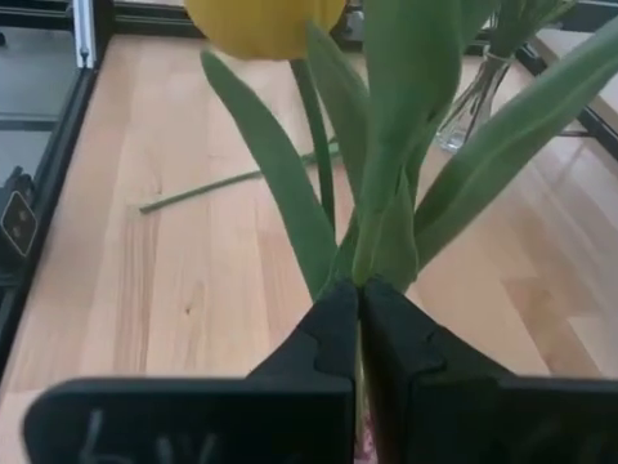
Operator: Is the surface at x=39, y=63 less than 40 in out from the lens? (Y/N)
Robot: N
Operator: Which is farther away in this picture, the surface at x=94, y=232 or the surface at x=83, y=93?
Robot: surface at x=83, y=93
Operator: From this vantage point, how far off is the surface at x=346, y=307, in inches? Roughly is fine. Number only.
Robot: 3
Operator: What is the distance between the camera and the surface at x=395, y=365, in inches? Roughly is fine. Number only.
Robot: 3
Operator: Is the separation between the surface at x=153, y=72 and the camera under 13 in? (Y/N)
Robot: N
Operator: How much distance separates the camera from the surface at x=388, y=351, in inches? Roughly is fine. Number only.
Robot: 3
